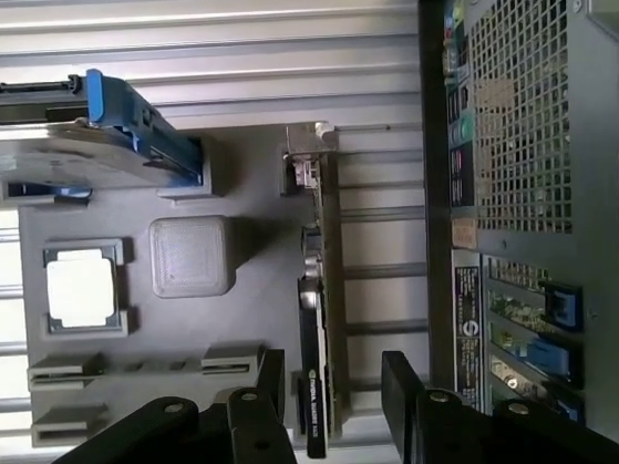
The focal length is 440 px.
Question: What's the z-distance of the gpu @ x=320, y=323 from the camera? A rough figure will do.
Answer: 221 millimetres.

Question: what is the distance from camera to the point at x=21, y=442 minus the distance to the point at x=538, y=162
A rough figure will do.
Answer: 123 millimetres.

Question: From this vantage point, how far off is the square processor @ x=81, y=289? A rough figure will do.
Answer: 277 millimetres.

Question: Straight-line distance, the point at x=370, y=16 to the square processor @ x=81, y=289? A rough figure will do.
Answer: 265 millimetres.

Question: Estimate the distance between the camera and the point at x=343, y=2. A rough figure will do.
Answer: 296 millimetres.

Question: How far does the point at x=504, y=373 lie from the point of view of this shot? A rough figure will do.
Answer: 263 millimetres.

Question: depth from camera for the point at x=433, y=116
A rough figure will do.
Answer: 283 millimetres.

